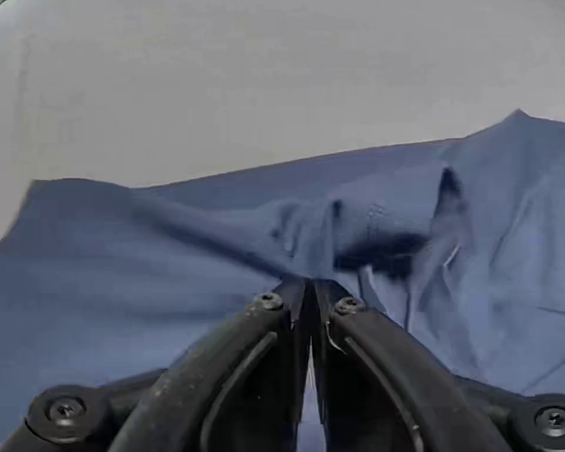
By my estimate, the point at [282, 85] is 22.2 centimetres from the camera.
Along the camera's viewing axis, the point at [237, 142] is 19.1 centimetres out.
Relative to the camera, the point at [290, 56] sits at a depth of 24.8 centimetres.
From the lens, the point at [48, 2] is about 43.8 centimetres away.
The point at [284, 52] is at a depth of 25.4 centimetres.
The depth of the point at [545, 94] is 22.1 centimetres.
